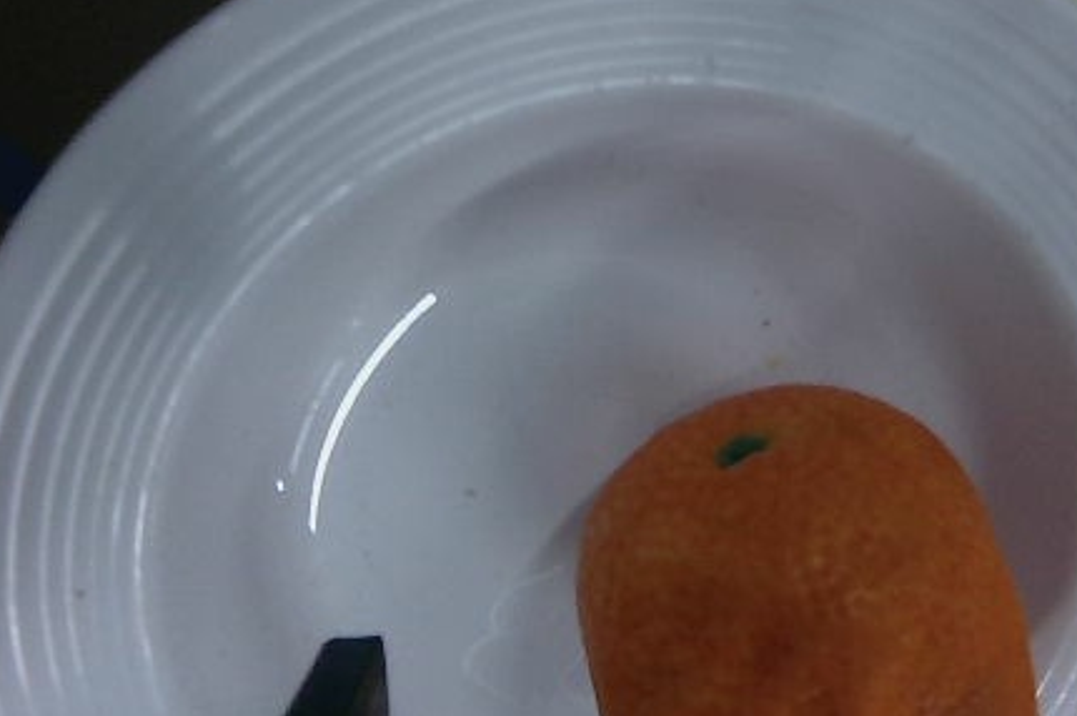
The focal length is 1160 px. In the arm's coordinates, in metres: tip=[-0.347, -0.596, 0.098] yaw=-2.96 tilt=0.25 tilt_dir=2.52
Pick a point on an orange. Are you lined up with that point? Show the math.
Orange: at (802, 614)
Spot straight below the gripper: (623, 399)
Error right in the image ~ 0.022 m
Error up in the image ~ -0.017 m
Image right, in the arm's axes = (cos(yaw), sin(yaw)) = (cos(-2.96), sin(-2.96)) = (-0.984, -0.181)
Image up, in the arm's axes = (-sin(yaw), cos(yaw)) = (0.181, -0.984)
Move = error right * image right + error up * image up = 0.022 * (-0.984, -0.181) + (-0.017) * (0.181, -0.984) = (-0.025, 0.013) m
Goal = tip + move = (-0.347, -0.596) + (-0.025, 0.013) = (-0.372, -0.583) m
Length of the move = sqrt((-0.025)**2 + 0.013**2) = 0.028 m
Lined up (within 0.02 m)? 0.028 >= 0.02, so no
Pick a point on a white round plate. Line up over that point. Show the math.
White round plate: at (559, 163)
Spot straight below the gripper: (623, 399)
Error right in the image ~ -0.015 m
Error up in the image ~ 0.058 m
Image right, in the arm's axes = (cos(yaw), sin(yaw)) = (cos(-2.96), sin(-2.96)) = (-0.984, -0.181)
Image up, in the arm's axes = (-sin(yaw), cos(yaw)) = (0.181, -0.984)
Move = error right * image right + error up * image up = -0.015 * (-0.984, -0.181) + 0.058 * (0.181, -0.984) = (0.025, -0.054) m
Goal = tip + move = (-0.347, -0.596) + (0.025, -0.054) = (-0.322, -0.650) m
Length of the move = sqrt(0.025**2 + (-0.054)**2) = 0.060 m
Lined up to begin with (within 0.02 m)? 0.060 >= 0.02, so no
